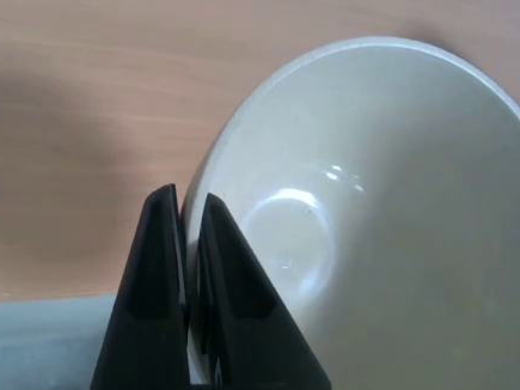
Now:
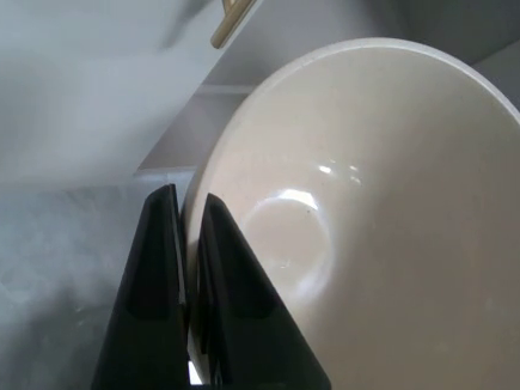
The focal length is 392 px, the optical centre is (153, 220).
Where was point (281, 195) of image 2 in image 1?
moved
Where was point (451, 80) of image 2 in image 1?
moved
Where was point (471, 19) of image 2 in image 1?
hidden
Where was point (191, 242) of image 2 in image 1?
on the gripper
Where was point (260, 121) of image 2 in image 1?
moved
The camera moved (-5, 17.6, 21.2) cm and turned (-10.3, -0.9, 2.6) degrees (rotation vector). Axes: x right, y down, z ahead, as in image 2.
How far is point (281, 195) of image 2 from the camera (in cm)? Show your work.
Match in image 1: it moved, so can't triangulate
Estimated depth ≈ 17.0 cm
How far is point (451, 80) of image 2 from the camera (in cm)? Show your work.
Match in image 1: it moved, so can't triangulate
Estimated depth ≈ 13.5 cm
